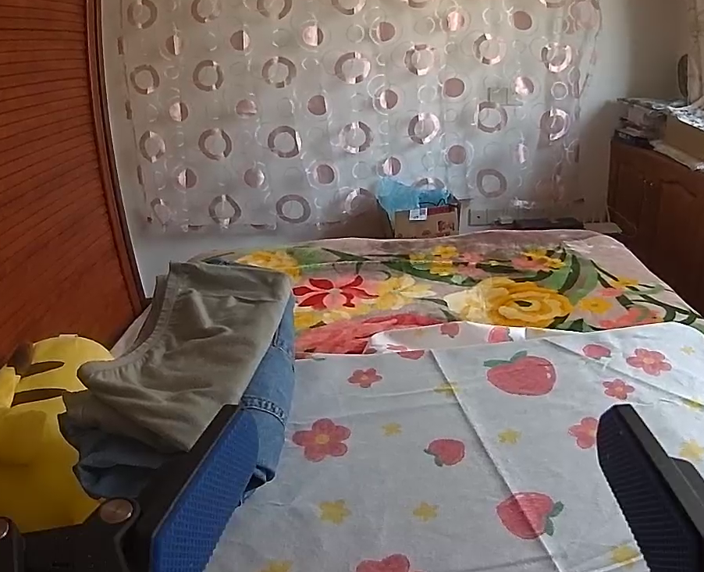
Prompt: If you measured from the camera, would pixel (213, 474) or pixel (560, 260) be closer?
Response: Pixel (213, 474).

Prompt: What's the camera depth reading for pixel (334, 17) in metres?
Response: 1.85 meters.

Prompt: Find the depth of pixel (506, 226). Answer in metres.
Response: 2.12 meters.

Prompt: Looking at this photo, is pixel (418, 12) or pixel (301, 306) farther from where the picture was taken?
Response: Pixel (418, 12).

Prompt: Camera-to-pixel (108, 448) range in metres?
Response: 0.31 meters.

